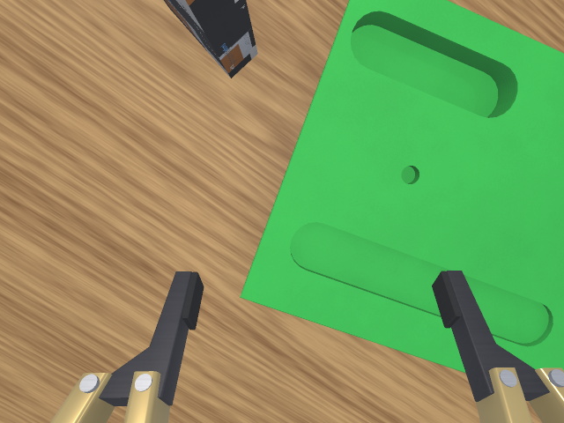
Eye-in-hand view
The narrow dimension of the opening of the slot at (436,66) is 26 millimetres.
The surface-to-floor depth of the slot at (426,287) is 3 millimetres.
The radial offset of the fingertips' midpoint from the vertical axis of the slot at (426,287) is 63 millimetres.
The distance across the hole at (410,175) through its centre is 9 millimetres.
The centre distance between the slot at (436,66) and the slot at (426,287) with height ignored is 109 millimetres.
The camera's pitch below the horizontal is 83°.
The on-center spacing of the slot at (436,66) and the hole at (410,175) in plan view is 52 millimetres.
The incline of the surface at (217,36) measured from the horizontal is 90°.
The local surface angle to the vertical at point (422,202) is 90°.
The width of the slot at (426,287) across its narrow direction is 25 millimetres.
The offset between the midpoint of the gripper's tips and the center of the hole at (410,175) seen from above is 62 millimetres.
